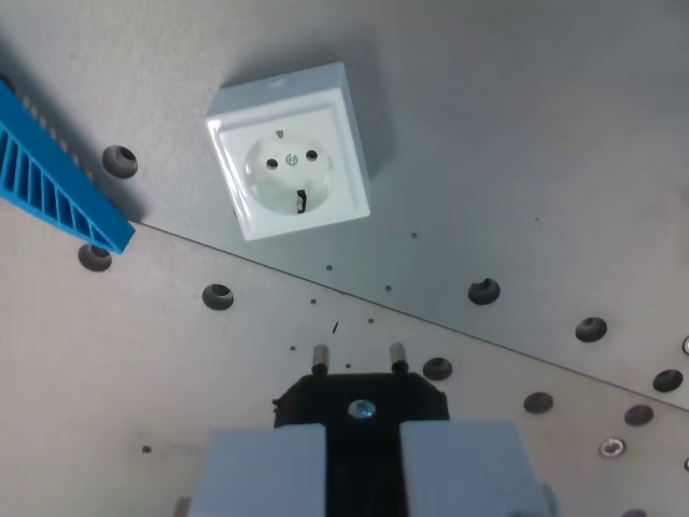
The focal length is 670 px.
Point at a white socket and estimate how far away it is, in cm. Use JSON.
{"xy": [283, 131], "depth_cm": 28.3}
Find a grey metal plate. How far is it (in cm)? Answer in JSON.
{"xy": [524, 126], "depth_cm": 32.9}
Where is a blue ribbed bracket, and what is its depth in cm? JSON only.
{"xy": [41, 180], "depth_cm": 32.0}
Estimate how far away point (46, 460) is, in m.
0.446
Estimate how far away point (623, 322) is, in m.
0.387
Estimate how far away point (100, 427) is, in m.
0.430
